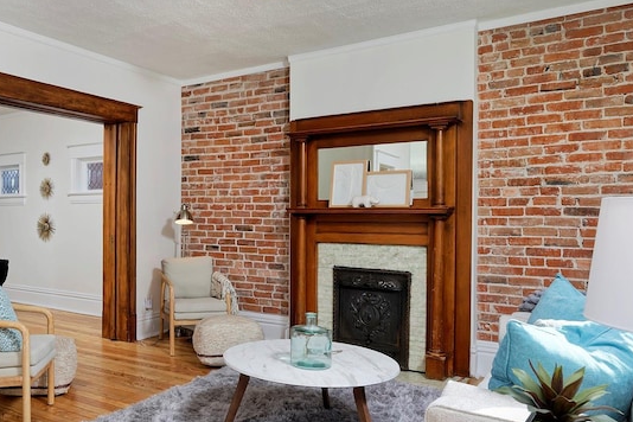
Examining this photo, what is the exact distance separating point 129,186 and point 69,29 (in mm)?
1483

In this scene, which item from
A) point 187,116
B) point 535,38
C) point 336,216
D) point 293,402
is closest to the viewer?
point 293,402

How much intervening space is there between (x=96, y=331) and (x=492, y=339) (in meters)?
3.79

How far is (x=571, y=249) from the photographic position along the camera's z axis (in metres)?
3.39

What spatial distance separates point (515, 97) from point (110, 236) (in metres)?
3.70

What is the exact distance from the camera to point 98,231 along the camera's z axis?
229 inches

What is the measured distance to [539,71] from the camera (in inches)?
139

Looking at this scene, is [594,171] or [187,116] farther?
[187,116]

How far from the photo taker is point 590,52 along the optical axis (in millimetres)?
3382

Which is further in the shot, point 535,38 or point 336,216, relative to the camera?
point 336,216

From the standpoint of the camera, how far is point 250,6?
132 inches

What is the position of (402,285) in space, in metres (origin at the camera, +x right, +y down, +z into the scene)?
(0.67, 0.58, 3.91)

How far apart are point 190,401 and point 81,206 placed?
3.81m

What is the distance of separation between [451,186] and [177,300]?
2543mm

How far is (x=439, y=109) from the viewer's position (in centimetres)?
377

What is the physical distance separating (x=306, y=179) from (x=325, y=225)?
0.43 meters

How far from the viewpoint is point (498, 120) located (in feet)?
12.0

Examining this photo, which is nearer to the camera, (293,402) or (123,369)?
(293,402)

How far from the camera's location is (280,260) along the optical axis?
4628mm

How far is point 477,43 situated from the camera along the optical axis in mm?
3731

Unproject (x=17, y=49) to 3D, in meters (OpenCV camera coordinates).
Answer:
(-2.27, -1.22, 3.75)

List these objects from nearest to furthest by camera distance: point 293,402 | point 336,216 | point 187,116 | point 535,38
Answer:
point 293,402, point 535,38, point 336,216, point 187,116

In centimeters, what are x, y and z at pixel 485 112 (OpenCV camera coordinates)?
(124, -72, 370)
